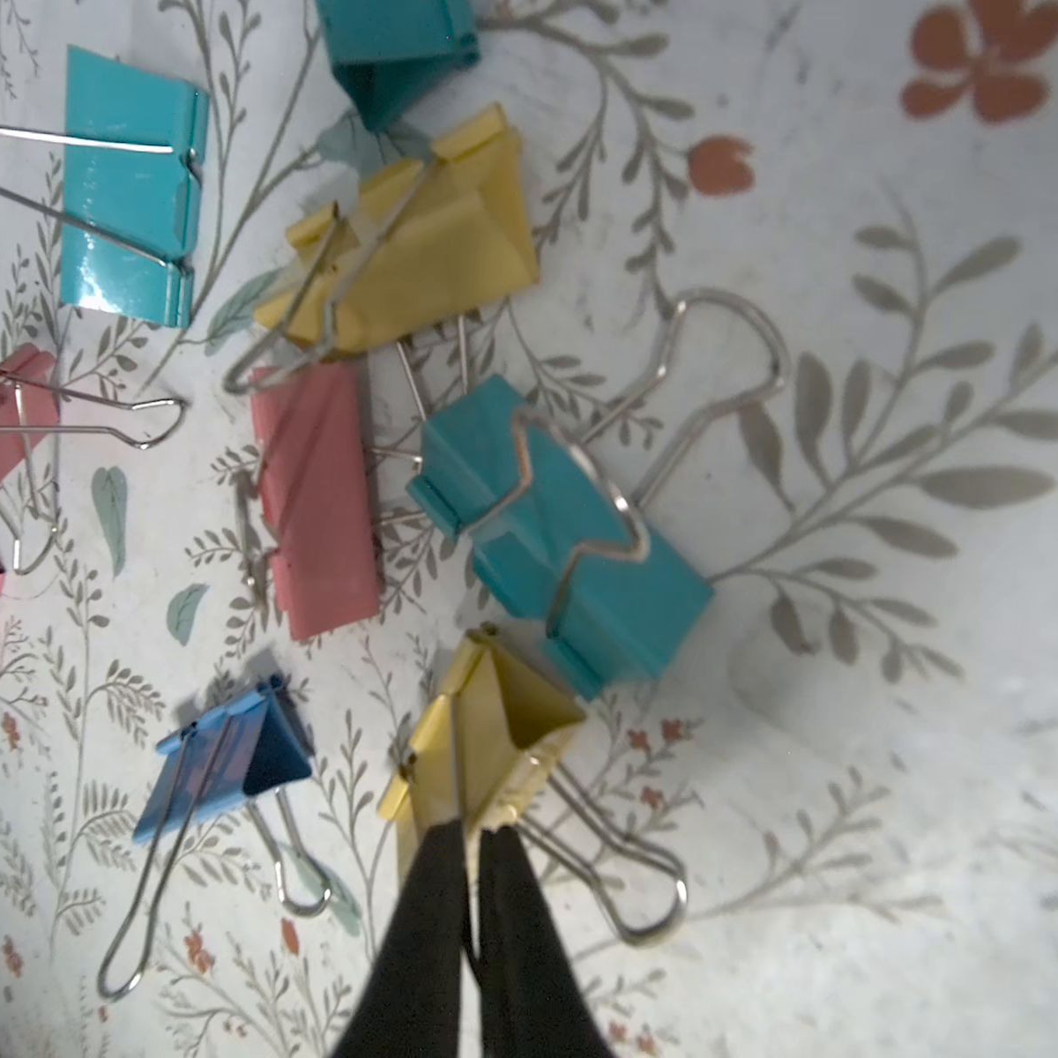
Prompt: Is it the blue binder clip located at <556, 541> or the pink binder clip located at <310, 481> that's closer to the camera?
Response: The blue binder clip.

